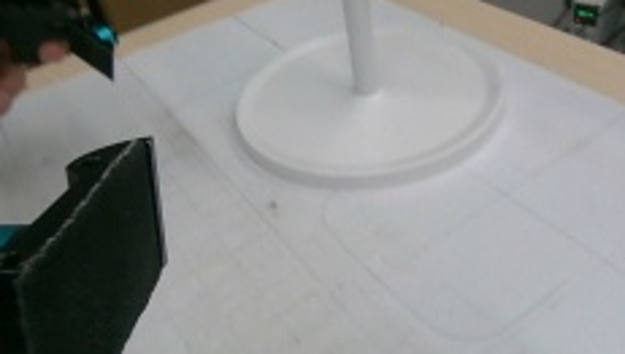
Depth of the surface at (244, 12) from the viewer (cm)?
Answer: I'd say 63.4 cm.
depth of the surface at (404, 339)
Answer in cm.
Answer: Roughly 29.6 cm from the viewpoint.
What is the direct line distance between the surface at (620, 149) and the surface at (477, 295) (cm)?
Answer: Looks like 15.3 cm.
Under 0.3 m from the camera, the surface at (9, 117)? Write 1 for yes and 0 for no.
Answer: 0
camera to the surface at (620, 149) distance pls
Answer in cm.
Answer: Roughly 37.2 cm.
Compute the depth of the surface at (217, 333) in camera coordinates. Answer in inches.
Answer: That's 12.5 in.
